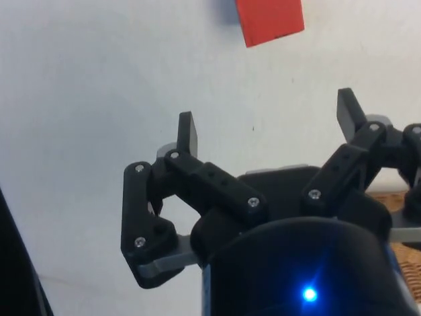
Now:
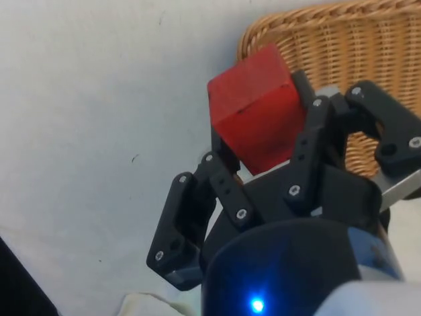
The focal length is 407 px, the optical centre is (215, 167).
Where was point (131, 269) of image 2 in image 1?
out of view
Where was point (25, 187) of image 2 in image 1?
[95, 275]
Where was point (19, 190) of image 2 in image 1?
[89, 277]
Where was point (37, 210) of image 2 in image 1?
[97, 292]
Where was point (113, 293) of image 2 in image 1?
out of view
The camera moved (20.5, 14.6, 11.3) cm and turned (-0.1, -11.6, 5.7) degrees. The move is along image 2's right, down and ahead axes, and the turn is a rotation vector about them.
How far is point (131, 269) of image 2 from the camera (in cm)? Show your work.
Match in image 1: out of view, so can't triangulate
Depth by eye ~ 62.8 cm
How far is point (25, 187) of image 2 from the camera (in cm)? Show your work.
Match in image 1: (95, 275)
Lens distortion: small
Without the rotation = (95, 275) rotated by (0.1, 11.6, -5.7) degrees = (191, 277)
Disparity in x = 191 - 25 = 166 px
Pixels from centre = 191 - 215 = -24 px
Depth = (focal length * move right - pixels from centre * move ahead) / disparity = (407 * 20.5 - (-24) * 11.3) / 166 = (8343.5 - (-271.2)) / 166 = 8614.7 / 166 = 51.9 cm
